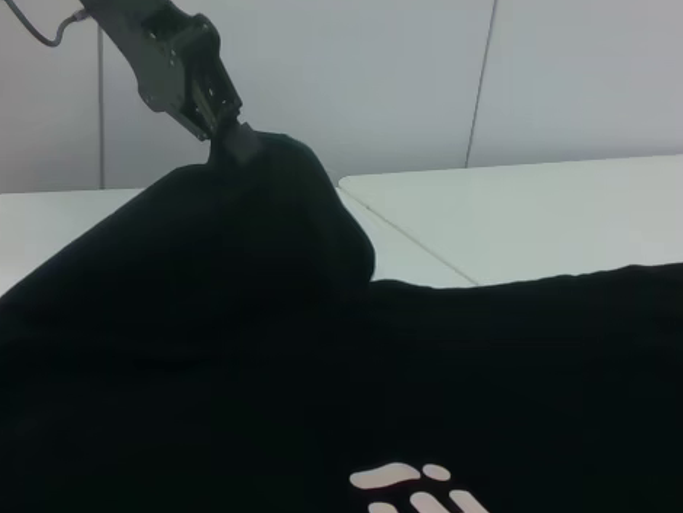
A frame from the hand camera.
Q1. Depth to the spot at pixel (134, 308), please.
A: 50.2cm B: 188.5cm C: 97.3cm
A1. A: 50.2cm

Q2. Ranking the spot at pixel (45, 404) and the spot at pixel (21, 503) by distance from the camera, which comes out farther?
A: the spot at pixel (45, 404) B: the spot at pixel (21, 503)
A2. A: the spot at pixel (45, 404)

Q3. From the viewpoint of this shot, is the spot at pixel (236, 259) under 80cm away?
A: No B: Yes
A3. B: Yes

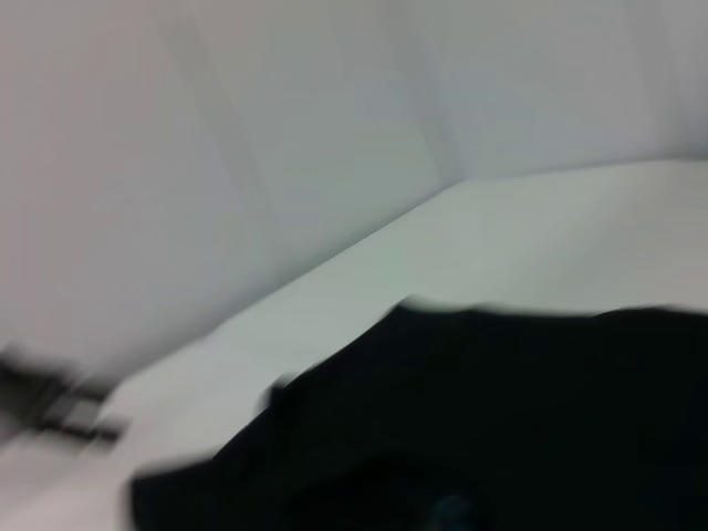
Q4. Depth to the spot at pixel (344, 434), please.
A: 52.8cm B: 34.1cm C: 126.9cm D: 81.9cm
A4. A: 52.8cm

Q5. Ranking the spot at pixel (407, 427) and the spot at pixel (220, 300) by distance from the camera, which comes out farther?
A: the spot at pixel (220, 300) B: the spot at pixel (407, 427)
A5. A: the spot at pixel (220, 300)

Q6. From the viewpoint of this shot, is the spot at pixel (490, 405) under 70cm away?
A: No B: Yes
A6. B: Yes

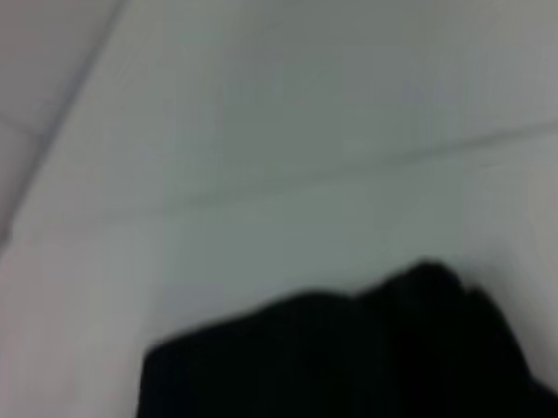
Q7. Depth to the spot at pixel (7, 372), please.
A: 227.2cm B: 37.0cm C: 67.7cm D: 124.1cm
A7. C: 67.7cm

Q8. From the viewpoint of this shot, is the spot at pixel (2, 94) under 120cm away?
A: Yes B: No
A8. A: Yes

